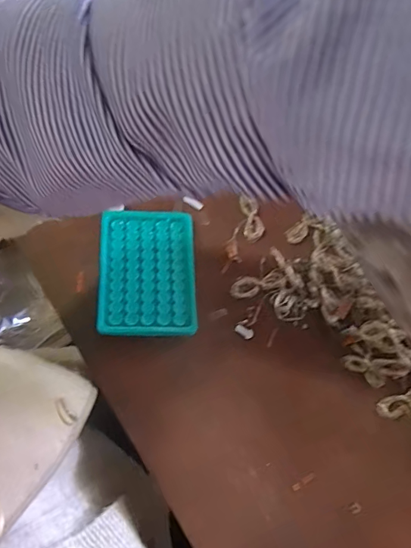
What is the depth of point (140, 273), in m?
0.436
